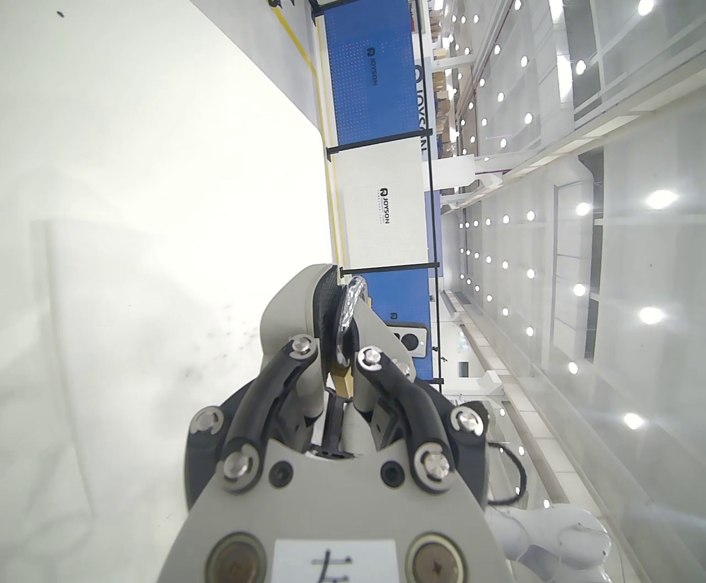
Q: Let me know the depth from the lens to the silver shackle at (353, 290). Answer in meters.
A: 0.120 meters
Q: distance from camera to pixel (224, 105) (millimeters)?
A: 287 millimeters
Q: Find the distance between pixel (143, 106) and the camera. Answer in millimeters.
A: 192 millimeters
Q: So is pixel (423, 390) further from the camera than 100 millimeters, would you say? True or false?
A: False
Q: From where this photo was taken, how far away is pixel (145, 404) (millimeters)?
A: 195 millimeters
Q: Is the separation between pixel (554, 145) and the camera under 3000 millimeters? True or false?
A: False
